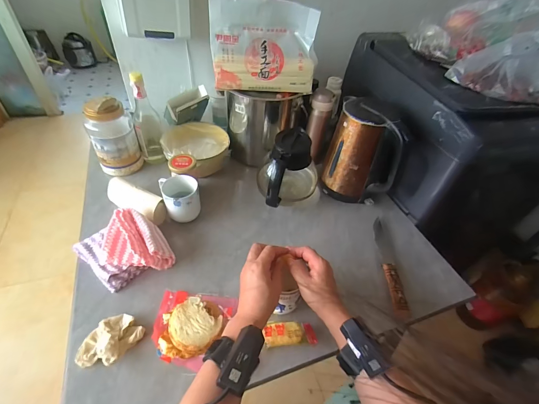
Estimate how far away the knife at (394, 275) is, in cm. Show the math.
Edge pixels: (376, 217), (404, 321)
Physical span parallel to the image plane ≈ 23.5 cm
Apparent span = sqrt((404 - 376)^2 + (321 - 217)^2) = 108 px
Focal length ≈ 290 px
Distance from the camera = focal length * physical span / apparent span = 290 * 23.5 / 108 = 63.1 cm
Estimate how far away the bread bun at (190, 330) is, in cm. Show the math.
Edge pixels: (163, 320), (223, 320)
Physical span parallel to the image plane ≈ 10.7 cm
Apparent span = 223 - 163 = 60 px
Distance from the camera = focal length * physical span / apparent span = 290 * 10.7 / 60 = 51.7 cm
